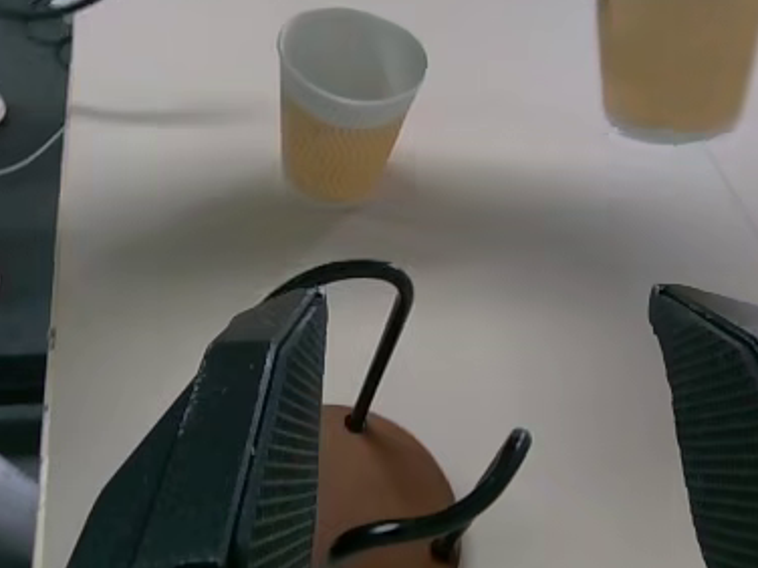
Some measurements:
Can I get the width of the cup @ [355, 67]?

Approx. 6.2 cm

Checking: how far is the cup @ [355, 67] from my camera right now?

Approx. 40.8 cm

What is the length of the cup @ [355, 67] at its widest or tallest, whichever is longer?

Approx. 9.9 cm

